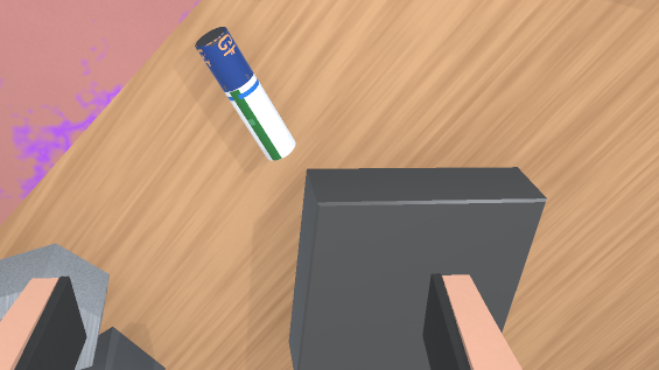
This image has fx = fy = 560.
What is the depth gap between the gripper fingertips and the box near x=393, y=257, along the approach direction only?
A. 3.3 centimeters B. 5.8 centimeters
B
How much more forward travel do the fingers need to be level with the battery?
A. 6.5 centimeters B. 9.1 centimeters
A
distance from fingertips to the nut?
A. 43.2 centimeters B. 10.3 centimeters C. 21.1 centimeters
B
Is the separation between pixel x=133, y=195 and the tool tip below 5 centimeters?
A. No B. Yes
A
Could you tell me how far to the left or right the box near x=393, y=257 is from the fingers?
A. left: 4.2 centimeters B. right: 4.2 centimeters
B
